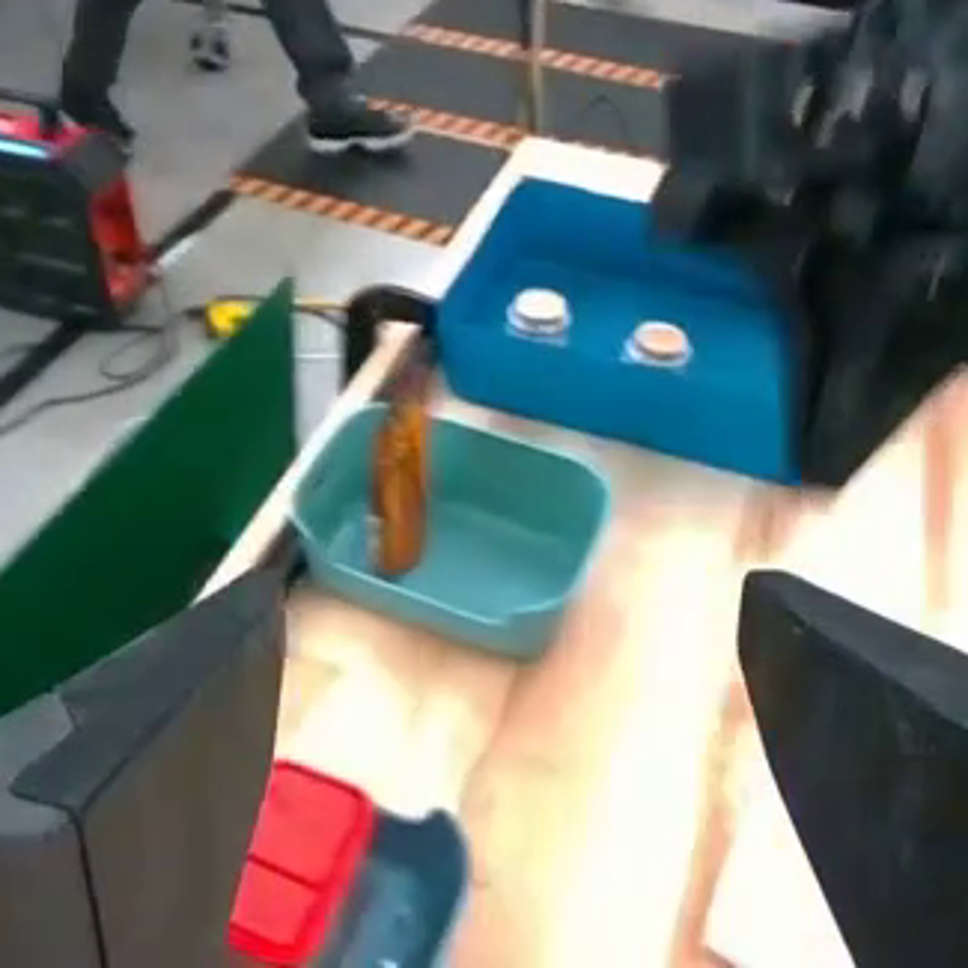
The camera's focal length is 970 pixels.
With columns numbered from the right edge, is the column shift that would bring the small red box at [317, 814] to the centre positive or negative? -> negative
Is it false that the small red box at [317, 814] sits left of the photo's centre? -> no
